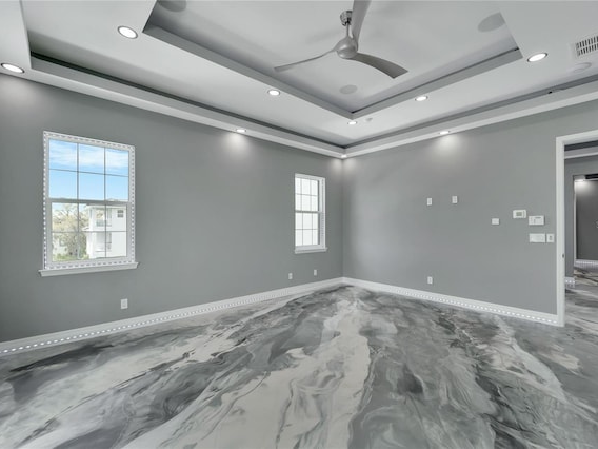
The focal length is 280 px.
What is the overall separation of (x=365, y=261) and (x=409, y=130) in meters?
2.68

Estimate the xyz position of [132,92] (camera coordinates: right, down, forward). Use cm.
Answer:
(-197, -156, 330)

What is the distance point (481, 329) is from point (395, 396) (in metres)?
2.07

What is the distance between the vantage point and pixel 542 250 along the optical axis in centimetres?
384

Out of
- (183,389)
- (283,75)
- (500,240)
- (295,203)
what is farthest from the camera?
(295,203)

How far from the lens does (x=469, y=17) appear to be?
2574 millimetres

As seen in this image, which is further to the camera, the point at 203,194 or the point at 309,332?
the point at 203,194

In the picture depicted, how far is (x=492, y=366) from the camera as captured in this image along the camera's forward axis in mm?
2622

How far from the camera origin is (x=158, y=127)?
377cm

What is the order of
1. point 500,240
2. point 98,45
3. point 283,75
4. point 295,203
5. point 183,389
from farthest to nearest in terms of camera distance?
point 295,203 → point 500,240 → point 283,75 → point 98,45 → point 183,389

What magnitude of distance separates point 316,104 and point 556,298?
4.12m

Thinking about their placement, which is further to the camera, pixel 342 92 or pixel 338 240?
pixel 338 240

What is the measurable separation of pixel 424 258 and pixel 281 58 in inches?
155

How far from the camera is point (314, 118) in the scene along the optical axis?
449cm

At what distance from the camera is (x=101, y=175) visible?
3.38 meters

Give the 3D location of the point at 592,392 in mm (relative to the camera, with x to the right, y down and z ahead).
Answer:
(2302, 1318, 2223)

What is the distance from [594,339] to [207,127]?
5.59 meters

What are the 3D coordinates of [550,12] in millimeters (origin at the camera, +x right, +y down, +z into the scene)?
(1980, -1674, 2230)

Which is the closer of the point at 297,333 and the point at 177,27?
the point at 177,27

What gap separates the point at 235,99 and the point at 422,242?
154 inches

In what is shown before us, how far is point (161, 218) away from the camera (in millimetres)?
3800

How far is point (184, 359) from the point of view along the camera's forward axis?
107 inches

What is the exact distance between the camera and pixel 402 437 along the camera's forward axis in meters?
1.75
